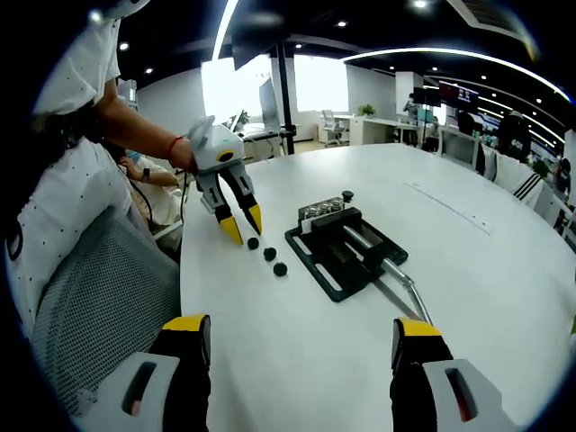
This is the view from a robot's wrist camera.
Give me the range from the camera to point (409, 91).
A) 134.2 inches
B) 76.8 inches
C) 43.9 inches
-> A
Estimate the camera's range to point (224, 373).
A) 3.2 inches
B) 1.9 inches
C) 5.5 inches
-> C
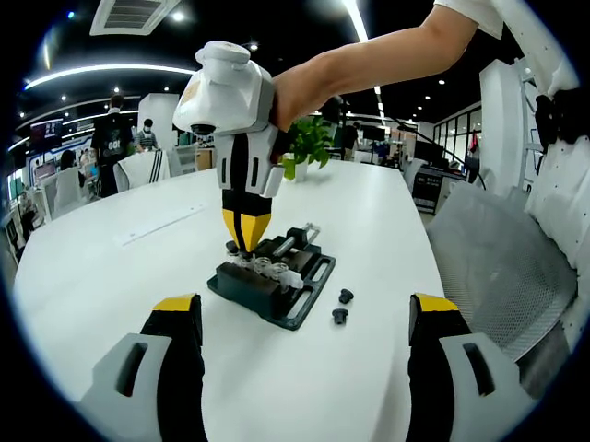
Give me the range from the camera to point (446, 131).
A) 93.0 inches
B) 182.1 inches
C) 356.7 inches
-> B
Estimate the camera's range to point (341, 258).
A) 25.8 inches
B) 3.1 inches
C) 6.2 inches
D) 12.7 inches
-> D
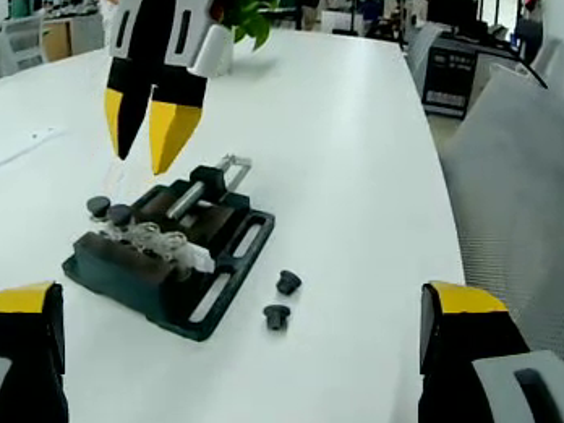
Give me the range from the camera to point (76, 303).
A) 8.8 inches
B) 14.6 inches
-> A
Estimate the camera's range to point (127, 331).
A) 17.8 inches
B) 4.1 inches
C) 37.3 inches
D) 8.5 inches
-> D
